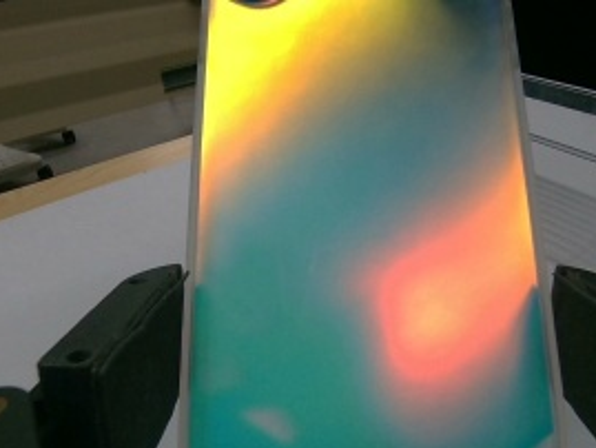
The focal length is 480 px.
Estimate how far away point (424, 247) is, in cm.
9.6
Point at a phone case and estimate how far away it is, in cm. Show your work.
Position in the image: (366, 253)
Edges: (192, 252), (533, 241)
Apparent size = sqrt((533 - 192)^2 + (252 - 241)^2) = 341 px
Real size: about 6.8 cm
Depth = focal length * real size / apparent size = 480 * 6.8 / 341 = 9.6 cm
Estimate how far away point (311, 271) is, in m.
0.096
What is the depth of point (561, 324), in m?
0.090
